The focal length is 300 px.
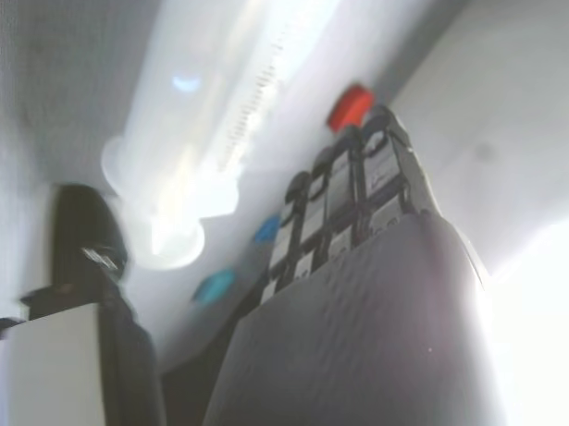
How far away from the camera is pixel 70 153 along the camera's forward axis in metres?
0.182

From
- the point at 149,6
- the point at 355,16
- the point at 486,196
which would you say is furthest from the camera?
the point at 486,196

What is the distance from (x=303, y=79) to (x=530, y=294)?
34.3 centimetres

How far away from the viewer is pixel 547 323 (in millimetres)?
319

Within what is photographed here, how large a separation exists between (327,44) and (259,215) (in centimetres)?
20.0

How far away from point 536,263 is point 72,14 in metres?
0.440

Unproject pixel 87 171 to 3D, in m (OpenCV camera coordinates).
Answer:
(-0.124, -0.026, 0.197)

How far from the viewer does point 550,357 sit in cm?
32.3

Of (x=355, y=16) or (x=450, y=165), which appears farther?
(x=450, y=165)

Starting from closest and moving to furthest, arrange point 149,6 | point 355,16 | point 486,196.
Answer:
point 149,6 → point 355,16 → point 486,196

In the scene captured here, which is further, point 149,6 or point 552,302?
point 552,302

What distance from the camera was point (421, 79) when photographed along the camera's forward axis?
0.366 metres

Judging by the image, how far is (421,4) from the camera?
0.281 metres

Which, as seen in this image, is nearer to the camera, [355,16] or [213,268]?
[355,16]

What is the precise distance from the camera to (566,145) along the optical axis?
0.287m

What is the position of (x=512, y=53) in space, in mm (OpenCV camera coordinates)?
(246, -174, 309)

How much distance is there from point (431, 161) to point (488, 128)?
0.067 m

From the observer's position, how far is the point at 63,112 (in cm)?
16.4

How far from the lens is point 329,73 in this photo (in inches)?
10.57

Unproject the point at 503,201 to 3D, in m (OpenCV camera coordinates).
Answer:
(0.247, -0.013, 0.323)

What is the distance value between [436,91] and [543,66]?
0.106 m

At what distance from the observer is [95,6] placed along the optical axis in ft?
0.460

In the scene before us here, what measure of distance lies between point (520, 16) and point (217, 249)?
0.421 metres
